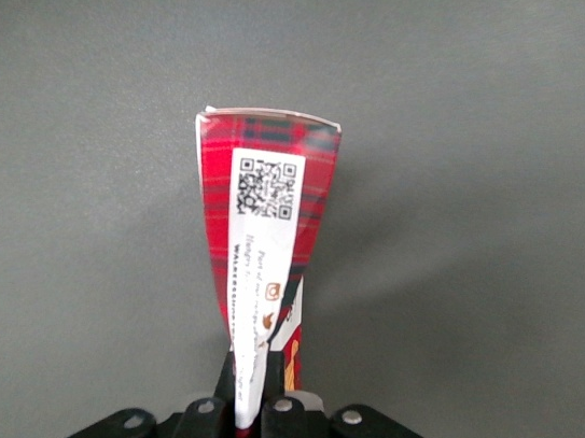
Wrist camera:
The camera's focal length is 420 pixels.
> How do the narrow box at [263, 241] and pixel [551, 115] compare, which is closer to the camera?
narrow box at [263, 241]
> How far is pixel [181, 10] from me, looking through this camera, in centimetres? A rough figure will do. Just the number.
22
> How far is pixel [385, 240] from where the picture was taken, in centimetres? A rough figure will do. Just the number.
23
